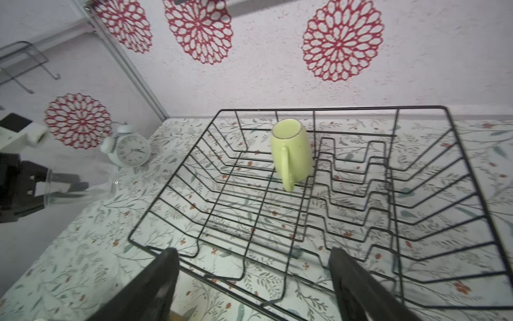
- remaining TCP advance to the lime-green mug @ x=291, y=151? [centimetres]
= 24.3
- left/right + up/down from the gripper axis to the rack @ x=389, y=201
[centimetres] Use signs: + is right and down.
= [24.5, 12.6]
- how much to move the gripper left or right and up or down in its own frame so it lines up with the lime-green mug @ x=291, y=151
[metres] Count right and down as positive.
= [0.066, 0.052]
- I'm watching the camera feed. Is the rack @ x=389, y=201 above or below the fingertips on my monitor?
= above
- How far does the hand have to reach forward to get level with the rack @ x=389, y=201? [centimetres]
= 20.0
